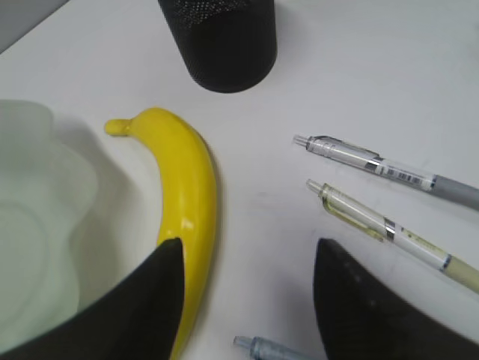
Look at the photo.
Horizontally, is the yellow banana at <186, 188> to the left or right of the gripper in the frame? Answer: Left.
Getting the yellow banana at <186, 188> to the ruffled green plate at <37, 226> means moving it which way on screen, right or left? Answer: Left.
